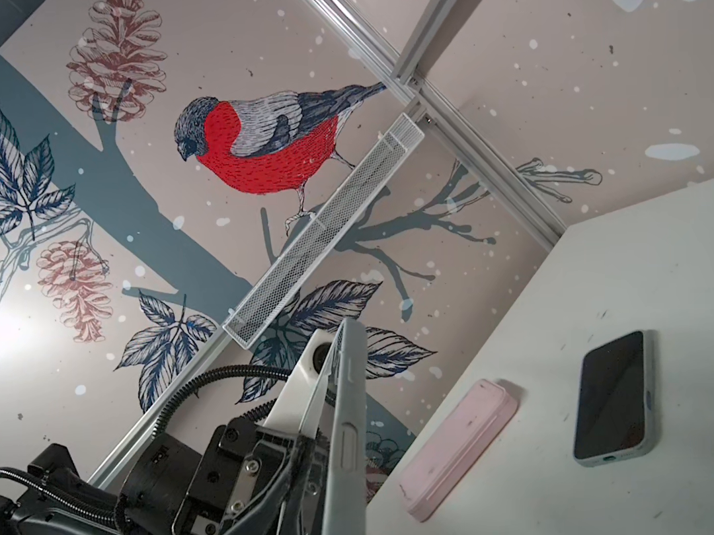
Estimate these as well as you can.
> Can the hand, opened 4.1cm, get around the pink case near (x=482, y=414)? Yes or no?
no
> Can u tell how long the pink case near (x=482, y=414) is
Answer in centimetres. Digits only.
20
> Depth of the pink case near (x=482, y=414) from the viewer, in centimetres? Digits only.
60
